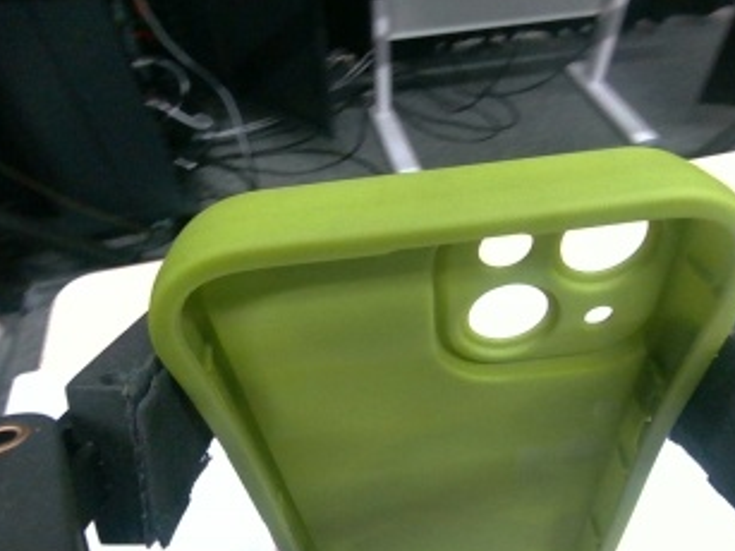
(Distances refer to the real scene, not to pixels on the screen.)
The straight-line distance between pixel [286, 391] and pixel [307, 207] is 0.033 meters.
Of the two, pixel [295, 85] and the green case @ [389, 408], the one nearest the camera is the green case @ [389, 408].
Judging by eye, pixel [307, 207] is 0.065 meters from the camera.
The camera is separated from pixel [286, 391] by 0.083 meters.
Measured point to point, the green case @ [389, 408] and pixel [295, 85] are 1.545 meters apart.
